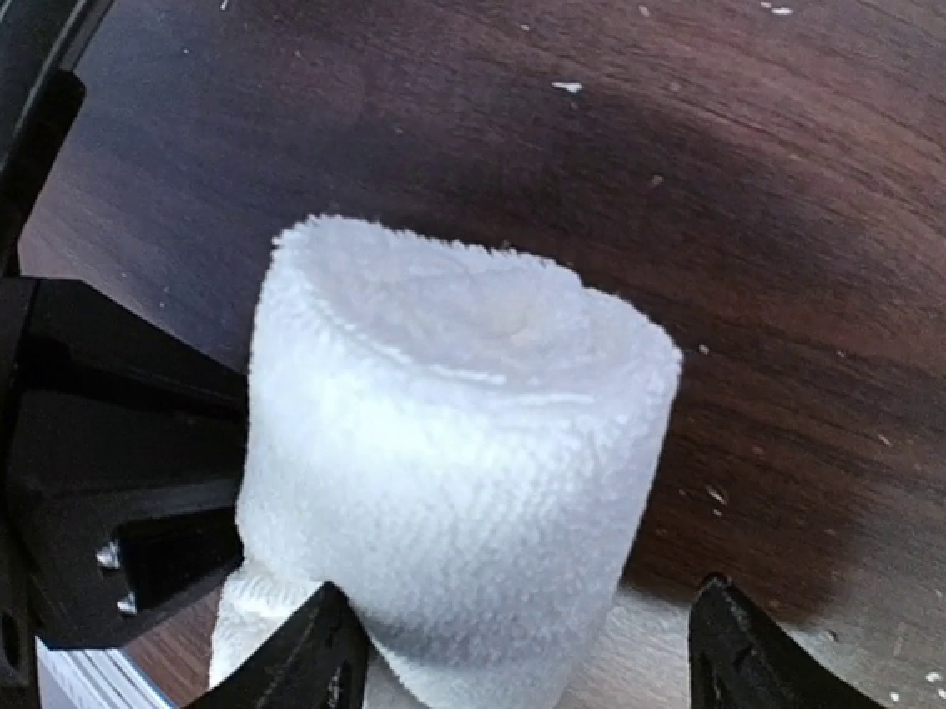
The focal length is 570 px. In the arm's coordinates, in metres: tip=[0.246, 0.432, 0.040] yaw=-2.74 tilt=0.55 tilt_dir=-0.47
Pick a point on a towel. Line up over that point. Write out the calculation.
Towel: at (461, 407)
Where the gripper would land: (524, 608)
Offset right in the image ≈ 0.004 m
Offset up in the image ≈ 0.043 m
Image right, in the arm's axes = (cos(yaw), sin(yaw)) = (cos(-2.74), sin(-2.74)) = (-0.920, -0.391)
Image up, in the arm's axes = (-sin(yaw), cos(yaw)) = (0.391, -0.920)
Move = offset right × image right + offset up × image up = 0.004 × (-0.920, -0.391) + 0.043 × (0.391, -0.920) = (0.013, -0.041) m
Goal = tip + move = (0.246, 0.432) + (0.013, -0.041) = (0.259, 0.391) m
Length of the move = √(0.013² + (-0.041)²) = 0.043 m
Lined up before moving (within 0.02 m)? 0.043 ≥ 0.02, so no
